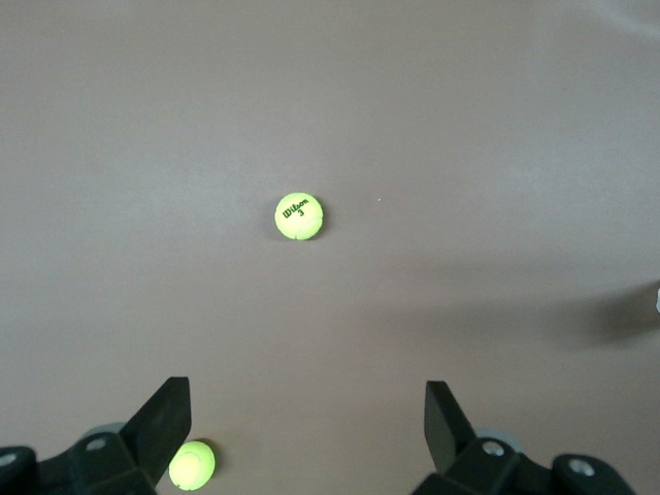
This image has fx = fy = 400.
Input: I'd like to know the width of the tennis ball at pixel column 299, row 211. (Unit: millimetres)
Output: 67
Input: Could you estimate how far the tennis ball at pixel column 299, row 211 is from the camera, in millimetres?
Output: 557
